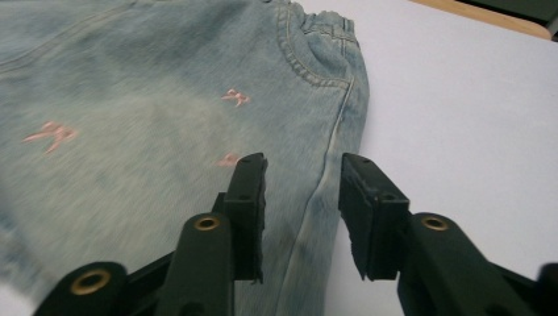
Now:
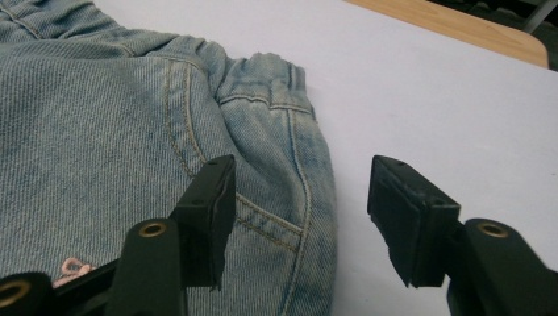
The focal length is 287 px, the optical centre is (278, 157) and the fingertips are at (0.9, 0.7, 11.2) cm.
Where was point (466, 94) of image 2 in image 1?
[491, 52]
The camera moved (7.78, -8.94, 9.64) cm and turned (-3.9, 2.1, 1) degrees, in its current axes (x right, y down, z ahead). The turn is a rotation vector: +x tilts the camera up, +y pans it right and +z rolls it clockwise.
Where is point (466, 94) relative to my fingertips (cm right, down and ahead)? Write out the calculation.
Match in image 1: (491, 52)
Lens distortion: small
Without the rotation = (491, 52) rotated by (3.9, -2.1, -1) degrees = (479, 29)
Shift in y = 29 - 94 = -65 px
Pixels from centre = 29 - 157 = -128 px
Depth = (focal length × move down - pixels from centre × move ahead) / shift = (287 × (-8.94) - (-128) × 9.64) / (-65) = (-2565.78 - (-1233.92)) / (-65) = -1331.86 / (-65) = 20.5 cm
Right of the camera = (x - centre x) × depth / focal length = (466 - 278) × 20.5 / 287 = 13.4 cm
Down from the camera = (y - centre y) × depth / focal length = (94 - 157) × 20.5 / 287 = -4.5 cm
From the fingertips = (right, down, depth) - fingertips = (13.4, -4.5, 20.5) - (0.9, 0.7, 11.2) = (12.5, -5.2, 9.3) cm
Between the fingers? no
